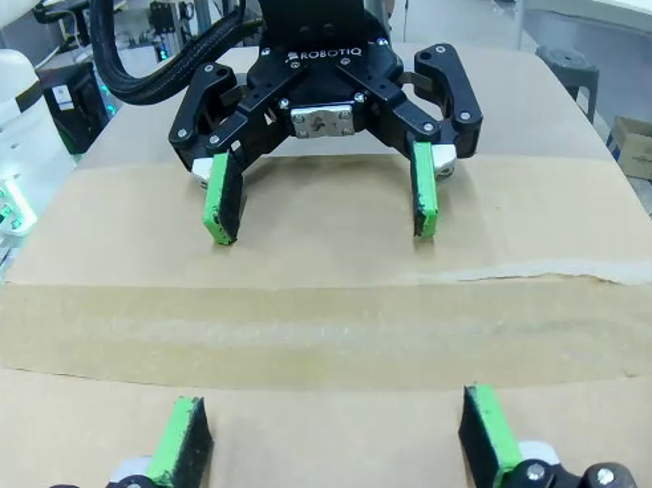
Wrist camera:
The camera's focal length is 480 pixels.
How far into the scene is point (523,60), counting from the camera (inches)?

25.6

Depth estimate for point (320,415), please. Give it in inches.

5.6

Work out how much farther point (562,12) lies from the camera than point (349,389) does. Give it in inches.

39.7

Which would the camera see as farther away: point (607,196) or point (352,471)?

point (607,196)

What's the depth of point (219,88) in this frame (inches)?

9.3

